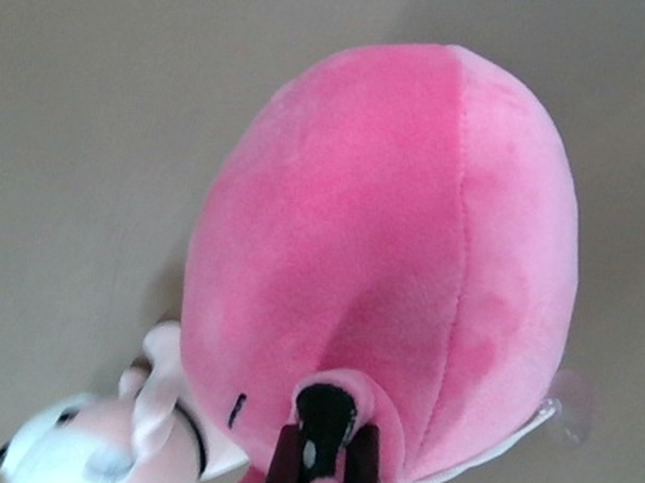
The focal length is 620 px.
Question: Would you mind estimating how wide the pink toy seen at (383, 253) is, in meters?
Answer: 0.11 meters.

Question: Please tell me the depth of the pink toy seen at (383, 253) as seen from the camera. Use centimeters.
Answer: 16 centimeters.

